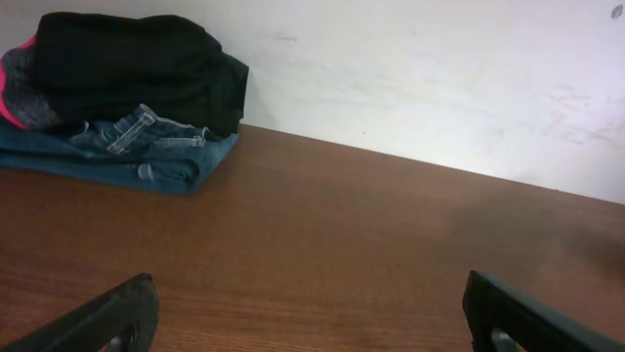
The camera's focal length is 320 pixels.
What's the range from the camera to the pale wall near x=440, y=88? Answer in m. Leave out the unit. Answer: 0.590
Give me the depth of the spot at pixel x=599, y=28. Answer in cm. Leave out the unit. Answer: 54.3
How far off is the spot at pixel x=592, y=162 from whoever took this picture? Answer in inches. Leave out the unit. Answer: 26.5
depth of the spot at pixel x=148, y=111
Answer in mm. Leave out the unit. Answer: 352
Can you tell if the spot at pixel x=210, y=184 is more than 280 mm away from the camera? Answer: yes
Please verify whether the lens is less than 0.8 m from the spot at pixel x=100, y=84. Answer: yes
